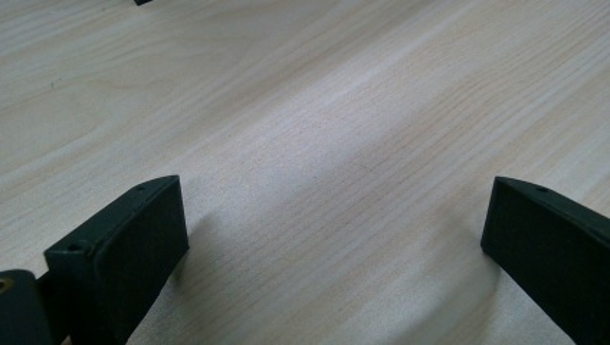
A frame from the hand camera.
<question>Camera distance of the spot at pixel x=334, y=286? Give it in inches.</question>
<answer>4 in.</answer>
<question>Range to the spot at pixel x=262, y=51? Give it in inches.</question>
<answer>5 in.</answer>
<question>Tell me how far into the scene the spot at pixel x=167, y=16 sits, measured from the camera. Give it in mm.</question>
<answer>148 mm.</answer>
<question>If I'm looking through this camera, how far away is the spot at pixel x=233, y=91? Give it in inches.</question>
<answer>5 in.</answer>
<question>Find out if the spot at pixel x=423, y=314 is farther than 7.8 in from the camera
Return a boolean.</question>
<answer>False</answer>
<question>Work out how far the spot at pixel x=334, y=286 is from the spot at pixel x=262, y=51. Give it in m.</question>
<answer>0.10 m.</answer>
